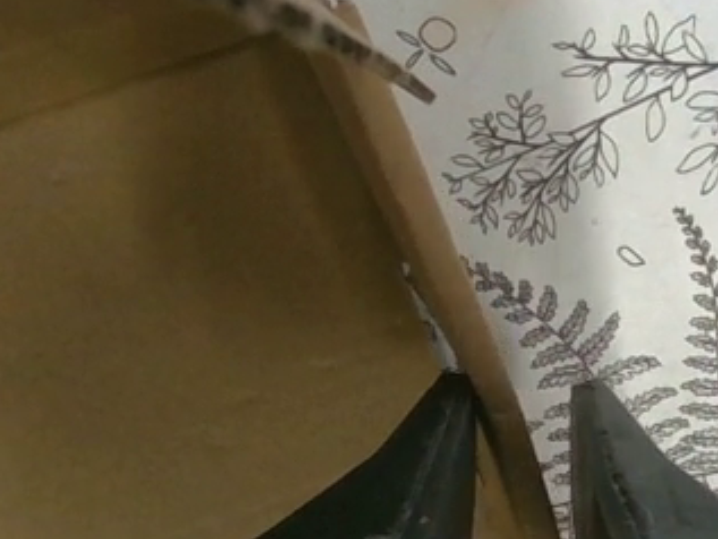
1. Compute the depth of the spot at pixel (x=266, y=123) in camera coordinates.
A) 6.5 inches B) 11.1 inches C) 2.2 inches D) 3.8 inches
A
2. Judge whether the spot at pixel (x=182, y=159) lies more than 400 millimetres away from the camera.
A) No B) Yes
A
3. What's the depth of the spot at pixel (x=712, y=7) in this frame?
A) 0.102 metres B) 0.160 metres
B
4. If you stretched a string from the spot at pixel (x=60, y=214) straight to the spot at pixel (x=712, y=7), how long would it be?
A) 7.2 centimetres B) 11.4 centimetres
B
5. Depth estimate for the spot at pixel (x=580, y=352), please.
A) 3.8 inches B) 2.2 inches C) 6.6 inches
C
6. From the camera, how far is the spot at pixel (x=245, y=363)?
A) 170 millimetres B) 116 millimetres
A
